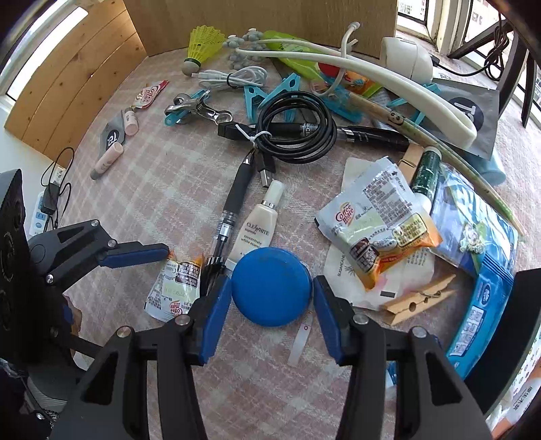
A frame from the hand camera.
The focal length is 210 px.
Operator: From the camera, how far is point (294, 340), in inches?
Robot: 4.8
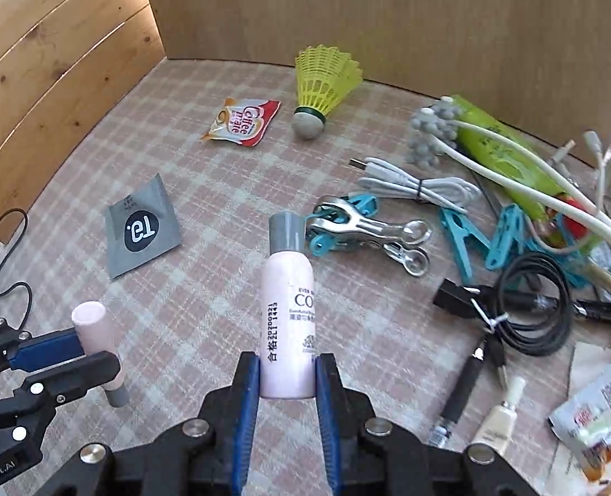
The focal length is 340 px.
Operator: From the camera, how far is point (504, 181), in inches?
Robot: 6.6
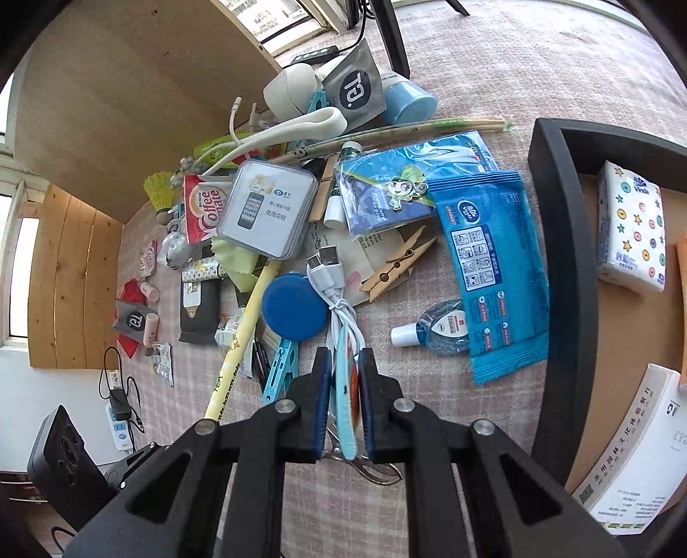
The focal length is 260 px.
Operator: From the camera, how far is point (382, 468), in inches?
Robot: 6.4
